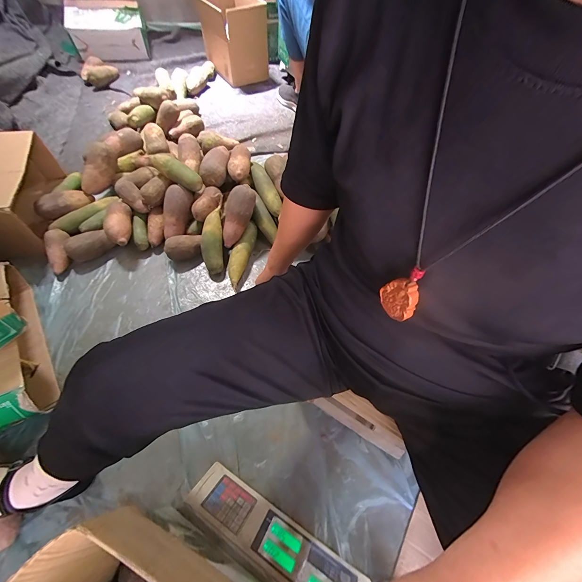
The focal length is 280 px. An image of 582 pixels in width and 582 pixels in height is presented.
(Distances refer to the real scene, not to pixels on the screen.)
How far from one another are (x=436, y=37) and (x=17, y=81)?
1.886 m

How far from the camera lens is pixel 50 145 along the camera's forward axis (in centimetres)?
112.2

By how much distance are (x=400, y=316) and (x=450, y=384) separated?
9.7 centimetres

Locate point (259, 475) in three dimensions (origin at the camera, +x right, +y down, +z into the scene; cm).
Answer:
(-6.2, 36.8, 55.6)

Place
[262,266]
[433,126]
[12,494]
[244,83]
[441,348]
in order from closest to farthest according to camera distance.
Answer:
[433,126] → [441,348] → [12,494] → [262,266] → [244,83]

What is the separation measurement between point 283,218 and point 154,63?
1.757 metres

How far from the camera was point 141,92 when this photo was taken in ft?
3.907

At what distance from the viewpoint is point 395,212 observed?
210 mm

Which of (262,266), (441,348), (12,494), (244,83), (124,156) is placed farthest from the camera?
(244,83)

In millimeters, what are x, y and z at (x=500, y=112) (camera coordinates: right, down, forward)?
(105, -89, 139)

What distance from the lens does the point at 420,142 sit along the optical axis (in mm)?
175

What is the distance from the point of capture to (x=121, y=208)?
81.4 centimetres

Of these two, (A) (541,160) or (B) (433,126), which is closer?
(A) (541,160)

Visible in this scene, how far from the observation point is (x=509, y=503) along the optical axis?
0.711ft

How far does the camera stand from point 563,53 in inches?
4.61

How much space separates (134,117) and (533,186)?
4.425ft

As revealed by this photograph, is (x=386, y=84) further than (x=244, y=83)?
No

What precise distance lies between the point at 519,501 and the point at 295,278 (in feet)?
1.038

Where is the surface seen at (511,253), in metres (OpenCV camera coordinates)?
(0.135, -0.023, 0.170)

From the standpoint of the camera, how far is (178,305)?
2.475 feet

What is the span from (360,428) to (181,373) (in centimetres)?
45.4

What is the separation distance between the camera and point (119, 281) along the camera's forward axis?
2.621 ft

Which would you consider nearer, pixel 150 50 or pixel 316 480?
pixel 316 480
